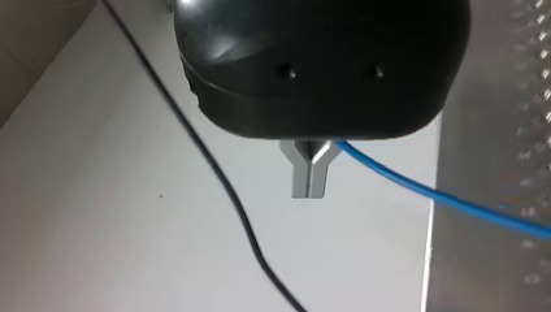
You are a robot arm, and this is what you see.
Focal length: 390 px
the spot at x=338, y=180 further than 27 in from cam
No.

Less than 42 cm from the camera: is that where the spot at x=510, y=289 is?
Yes.

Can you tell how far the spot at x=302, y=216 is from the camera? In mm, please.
277 mm.

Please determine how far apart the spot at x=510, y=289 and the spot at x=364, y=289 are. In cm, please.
7.5 cm.

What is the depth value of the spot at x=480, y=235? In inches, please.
8.8 in.

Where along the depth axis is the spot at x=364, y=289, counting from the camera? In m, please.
0.231 m.

